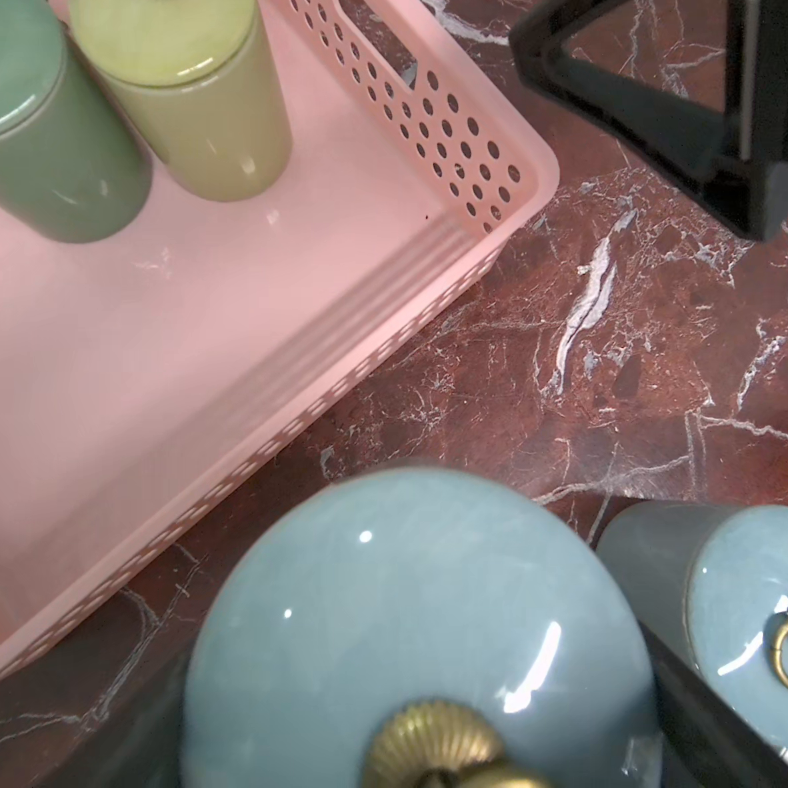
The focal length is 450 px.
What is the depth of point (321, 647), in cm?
6.4
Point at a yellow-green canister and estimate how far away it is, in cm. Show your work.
Position in the image: (177, 50)
Edges: (120, 104), (273, 62)
Apparent size = √((273 - 120)² + (104 - 62)²) = 159 px
True size ≈ 7.1 cm
Distance from the camera = focal length × true size / apparent size = 450 × 7.1 / 159 = 20.1 cm
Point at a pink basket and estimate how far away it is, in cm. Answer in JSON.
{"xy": [35, 397], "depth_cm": 24.1}
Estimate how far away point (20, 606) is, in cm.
22.3
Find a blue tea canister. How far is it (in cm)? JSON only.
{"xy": [421, 636], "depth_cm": 6.4}
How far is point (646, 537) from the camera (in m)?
0.215
